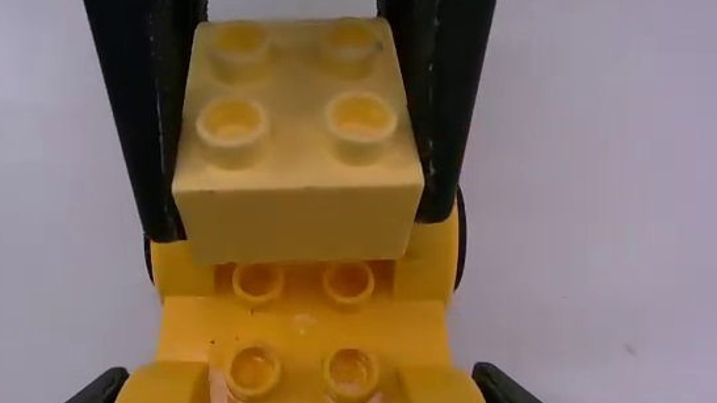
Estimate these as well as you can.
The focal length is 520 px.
- required jaw opening for the yellow block at (298, 163): 3.4 cm.
- estimated depth of the yellow block at (298, 163): 7.2 cm.
